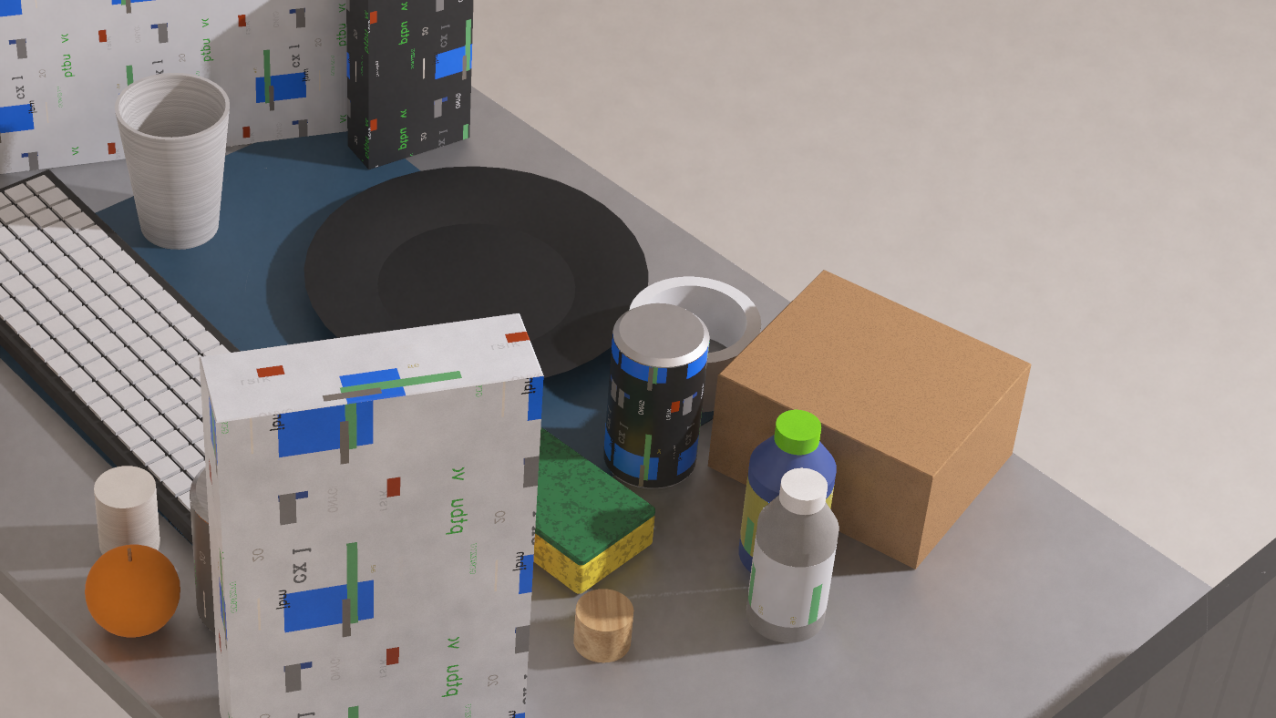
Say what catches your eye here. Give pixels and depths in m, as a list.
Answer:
- cylinder (603,625): 1.740 m
- box (877,410): 1.827 m

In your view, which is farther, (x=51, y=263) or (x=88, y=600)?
(x=51, y=263)

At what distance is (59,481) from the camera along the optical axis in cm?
185.0

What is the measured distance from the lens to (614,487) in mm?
1830

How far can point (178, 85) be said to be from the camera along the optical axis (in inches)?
79.76

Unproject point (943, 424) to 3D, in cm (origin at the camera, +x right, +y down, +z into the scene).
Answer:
(20.8, 4.4, 182.1)

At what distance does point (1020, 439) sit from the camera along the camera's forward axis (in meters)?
3.123

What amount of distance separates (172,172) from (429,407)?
557 mm

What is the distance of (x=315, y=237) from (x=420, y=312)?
4.21 inches

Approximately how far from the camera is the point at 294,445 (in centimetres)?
149.4

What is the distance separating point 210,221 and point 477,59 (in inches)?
63.69

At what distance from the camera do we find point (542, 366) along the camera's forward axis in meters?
1.947

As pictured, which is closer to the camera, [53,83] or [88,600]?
[88,600]

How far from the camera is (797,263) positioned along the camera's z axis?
10.963ft

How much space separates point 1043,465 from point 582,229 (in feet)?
3.805

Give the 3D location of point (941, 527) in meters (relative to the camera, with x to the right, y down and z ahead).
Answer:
(0.210, 0.116, 1.851)

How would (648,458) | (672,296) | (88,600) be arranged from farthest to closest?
(672,296)
(648,458)
(88,600)

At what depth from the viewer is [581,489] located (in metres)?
1.826
